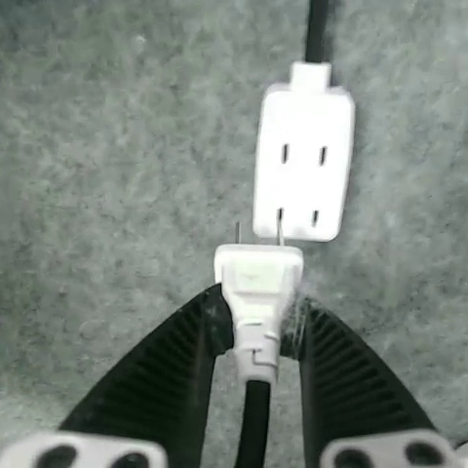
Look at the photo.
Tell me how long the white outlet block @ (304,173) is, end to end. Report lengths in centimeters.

6.2 cm

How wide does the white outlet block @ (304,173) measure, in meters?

0.033 m

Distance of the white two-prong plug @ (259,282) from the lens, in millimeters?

123 mm

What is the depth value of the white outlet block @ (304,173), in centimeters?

15.6 cm

